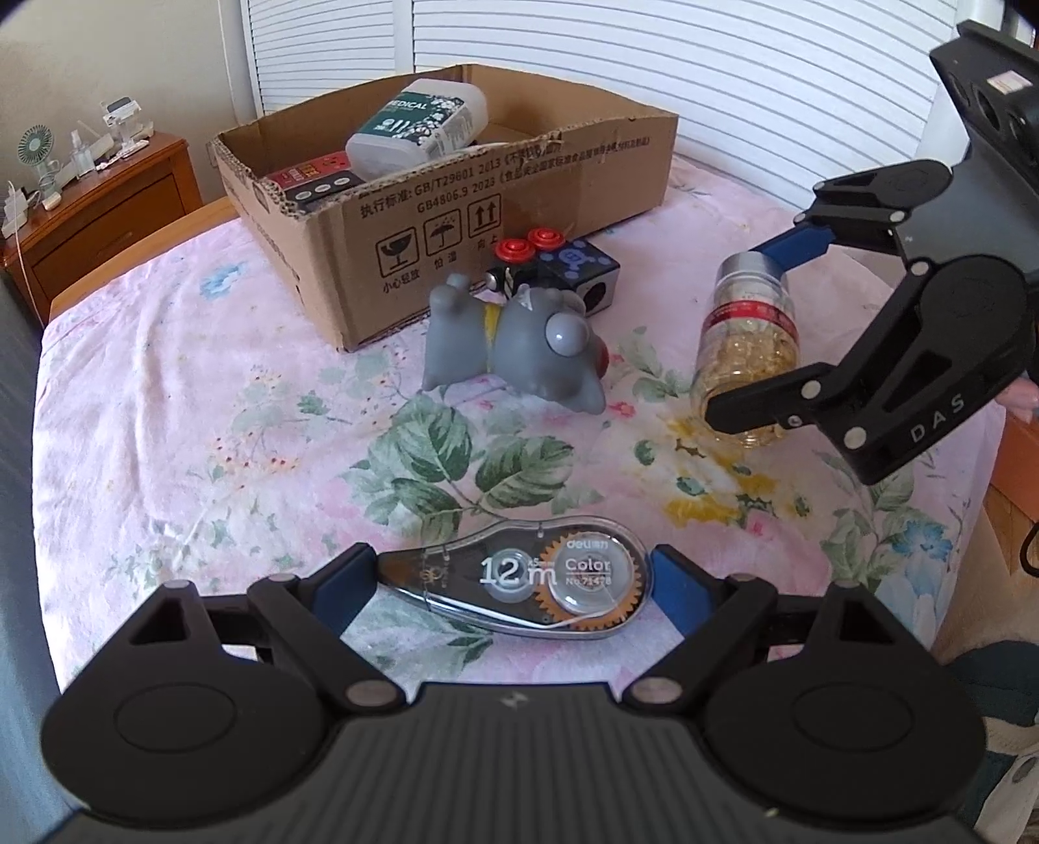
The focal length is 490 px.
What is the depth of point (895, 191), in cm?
13.9
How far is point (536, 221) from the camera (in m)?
0.241
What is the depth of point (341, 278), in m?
0.186
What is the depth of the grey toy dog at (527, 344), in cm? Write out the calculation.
True size ≈ 7.1 cm
Edge pixels: (428, 330), (608, 356)
Size in the image = √((608 − 428)² + (356 − 330)²) = 182 px
Depth = focal length × true size / size in the image = 490 × 7.1 / 182 = 19.1 cm
